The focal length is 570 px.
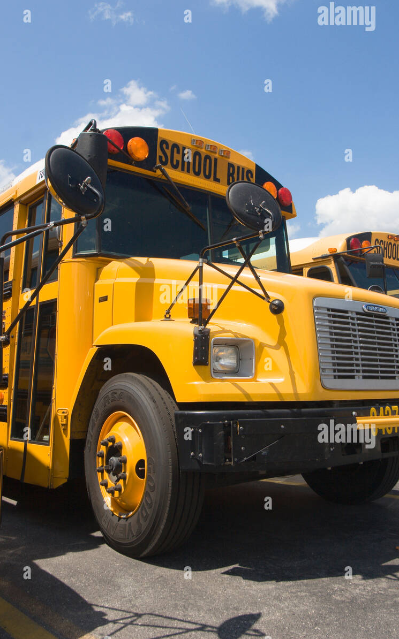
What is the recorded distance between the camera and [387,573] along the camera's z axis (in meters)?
3.07

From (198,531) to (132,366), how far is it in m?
1.19

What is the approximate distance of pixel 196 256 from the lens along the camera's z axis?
427cm

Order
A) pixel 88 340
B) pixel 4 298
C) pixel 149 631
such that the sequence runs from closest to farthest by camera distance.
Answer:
pixel 149 631 → pixel 88 340 → pixel 4 298

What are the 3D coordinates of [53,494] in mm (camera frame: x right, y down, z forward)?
(-1279, 1535, 4964)

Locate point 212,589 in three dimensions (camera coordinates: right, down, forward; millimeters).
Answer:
(63, 1332, 2801)

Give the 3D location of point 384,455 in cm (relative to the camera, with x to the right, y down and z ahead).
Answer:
(110, 81, 339)

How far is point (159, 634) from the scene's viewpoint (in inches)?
90.3

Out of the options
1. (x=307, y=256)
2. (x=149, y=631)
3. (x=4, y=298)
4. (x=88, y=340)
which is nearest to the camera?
(x=149, y=631)

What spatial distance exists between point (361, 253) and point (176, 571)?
4.68 meters

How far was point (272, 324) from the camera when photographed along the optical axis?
3243mm

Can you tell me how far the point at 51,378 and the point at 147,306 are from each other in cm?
96

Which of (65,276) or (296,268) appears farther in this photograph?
(296,268)

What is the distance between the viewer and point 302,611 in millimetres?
2541

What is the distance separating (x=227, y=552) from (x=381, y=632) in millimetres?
1183

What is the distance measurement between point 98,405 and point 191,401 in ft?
2.84

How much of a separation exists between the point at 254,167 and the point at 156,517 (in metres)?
3.00

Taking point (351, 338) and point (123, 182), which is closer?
point (351, 338)

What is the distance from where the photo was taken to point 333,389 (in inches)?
127

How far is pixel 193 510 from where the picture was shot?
3.11 m

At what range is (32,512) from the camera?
4327 mm

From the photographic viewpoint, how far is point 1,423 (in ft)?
14.6

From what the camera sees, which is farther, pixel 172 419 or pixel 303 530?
pixel 303 530
